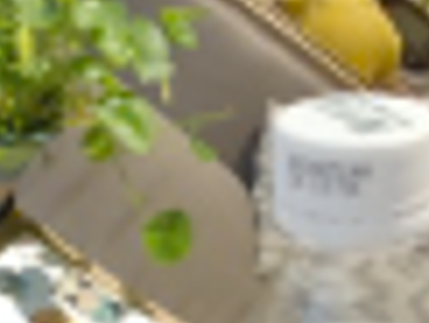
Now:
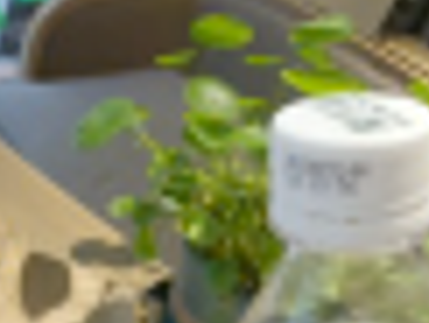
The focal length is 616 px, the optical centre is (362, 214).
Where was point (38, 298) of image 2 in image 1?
out of view
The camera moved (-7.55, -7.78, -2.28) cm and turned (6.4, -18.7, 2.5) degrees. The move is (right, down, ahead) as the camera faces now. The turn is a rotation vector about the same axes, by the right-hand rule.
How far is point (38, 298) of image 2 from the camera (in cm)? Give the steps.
Match in image 1: out of view, so can't triangulate
Depth ≈ 43.7 cm
